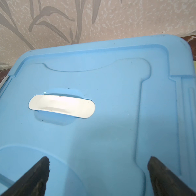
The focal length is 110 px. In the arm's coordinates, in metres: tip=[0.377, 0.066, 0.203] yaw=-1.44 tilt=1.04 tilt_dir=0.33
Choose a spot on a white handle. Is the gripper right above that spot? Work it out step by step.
White handle: at (61, 105)
Where the gripper would land: (102, 162)
Error right in the picture ≈ -0.056 m
Error up in the picture ≈ 0.067 m
Picture right, in the arm's axes = (cos(yaw), sin(yaw)) = (cos(-1.44), sin(-1.44)) = (0.130, -0.991)
Picture up, in the arm's axes = (-sin(yaw), cos(yaw)) = (0.991, 0.130)
Move = error right · picture right + error up · picture up = -0.056 · (0.130, -0.991) + 0.067 · (0.991, 0.130) = (0.059, 0.064) m
Target = tip + move = (0.377, 0.066) + (0.059, 0.064) = (0.436, 0.130) m
Length of the move = √(0.059² + 0.064²) = 0.087 m
Lined up (within 0.02 m)? 0.087 ≥ 0.02, so no
